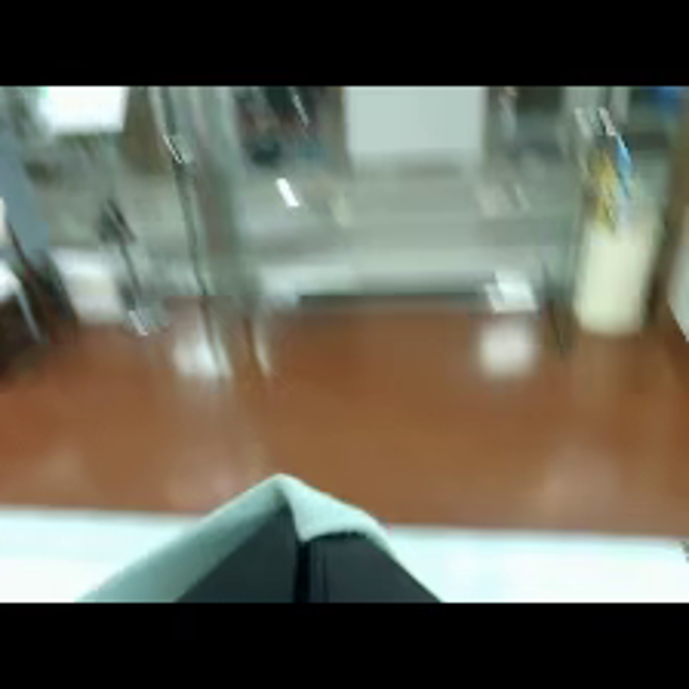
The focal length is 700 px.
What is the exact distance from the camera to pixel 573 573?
0.817 meters

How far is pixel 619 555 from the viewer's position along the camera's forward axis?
0.830 meters

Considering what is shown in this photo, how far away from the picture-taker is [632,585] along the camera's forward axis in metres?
0.797

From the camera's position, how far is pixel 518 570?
0.830 metres

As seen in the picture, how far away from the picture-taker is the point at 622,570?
0.814 meters

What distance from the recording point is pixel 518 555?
847 millimetres

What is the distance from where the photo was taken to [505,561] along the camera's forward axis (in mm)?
842

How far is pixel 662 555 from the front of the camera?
823mm

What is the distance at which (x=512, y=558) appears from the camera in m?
0.844
